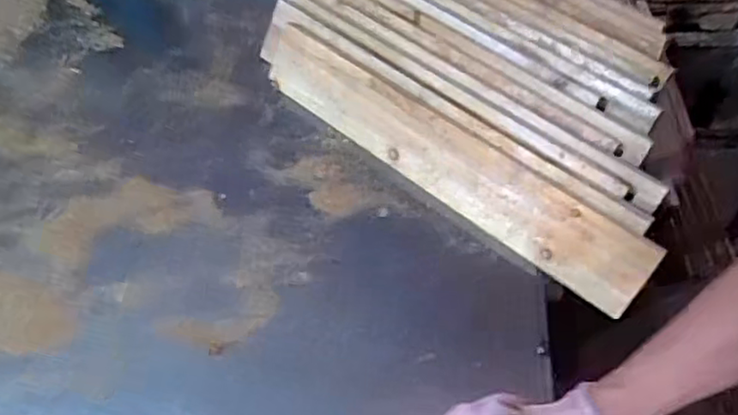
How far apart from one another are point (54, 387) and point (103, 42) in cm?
48.1

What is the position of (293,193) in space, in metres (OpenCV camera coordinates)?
(-0.082, -0.015, 0.739)

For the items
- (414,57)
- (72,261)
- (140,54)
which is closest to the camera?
(72,261)

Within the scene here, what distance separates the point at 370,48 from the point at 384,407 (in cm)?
39.9

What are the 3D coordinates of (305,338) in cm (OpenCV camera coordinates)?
(-6.0, 12.5, 64.7)

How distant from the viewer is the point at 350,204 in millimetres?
730

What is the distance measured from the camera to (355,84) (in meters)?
0.76

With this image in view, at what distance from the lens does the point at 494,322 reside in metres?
0.65

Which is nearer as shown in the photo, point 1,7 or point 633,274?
point 633,274

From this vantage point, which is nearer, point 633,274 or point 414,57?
point 633,274

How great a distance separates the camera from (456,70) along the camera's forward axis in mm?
743

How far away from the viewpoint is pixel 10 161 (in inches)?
30.97

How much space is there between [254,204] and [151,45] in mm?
307

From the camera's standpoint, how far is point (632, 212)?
24.32 inches

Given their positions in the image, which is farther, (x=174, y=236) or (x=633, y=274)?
(x=174, y=236)

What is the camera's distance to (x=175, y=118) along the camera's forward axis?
0.81 meters

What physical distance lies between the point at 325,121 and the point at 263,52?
14.0 cm

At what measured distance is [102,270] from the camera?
0.69m

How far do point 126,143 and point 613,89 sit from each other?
0.55m

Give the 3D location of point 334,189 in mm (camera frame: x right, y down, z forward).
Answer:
(-38, -20, 745)

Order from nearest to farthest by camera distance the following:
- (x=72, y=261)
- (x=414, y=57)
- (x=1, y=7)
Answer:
1. (x=72, y=261)
2. (x=414, y=57)
3. (x=1, y=7)

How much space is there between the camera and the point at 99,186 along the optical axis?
29.74 inches

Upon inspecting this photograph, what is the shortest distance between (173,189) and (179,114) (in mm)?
119
